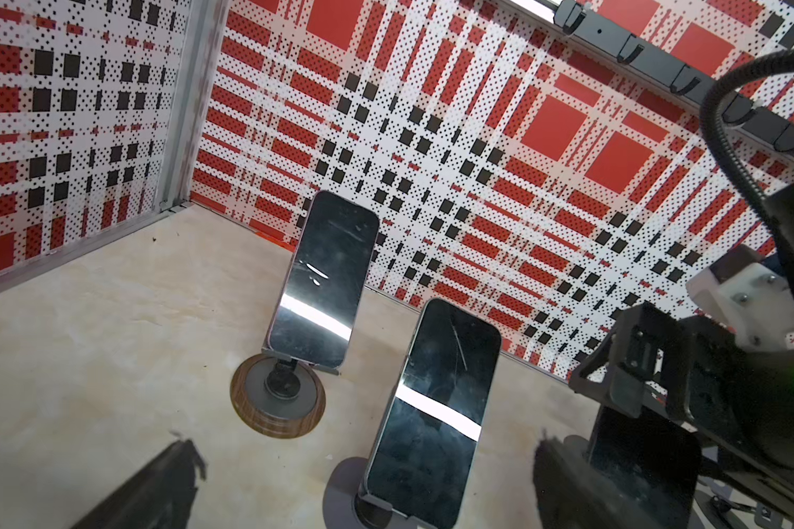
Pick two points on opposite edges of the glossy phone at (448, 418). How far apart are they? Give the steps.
Physical size ≈ 7.1 cm
Endpoints: (392, 399), (480, 429)
Apparent size = √((480 − 392)² + (429 − 399)²) = 93 px
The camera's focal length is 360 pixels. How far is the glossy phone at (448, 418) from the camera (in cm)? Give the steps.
Depth = focal length × physical size ÷ apparent size = 360 × 7.1 ÷ 93 = 27.5 cm
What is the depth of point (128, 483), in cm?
7.5
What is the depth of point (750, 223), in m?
0.559
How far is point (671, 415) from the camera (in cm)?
20.1
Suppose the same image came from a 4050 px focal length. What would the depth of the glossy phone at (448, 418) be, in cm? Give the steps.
Depth = focal length × physical size ÷ apparent size = 4050 × 7.1 ÷ 93 = 309.2 cm
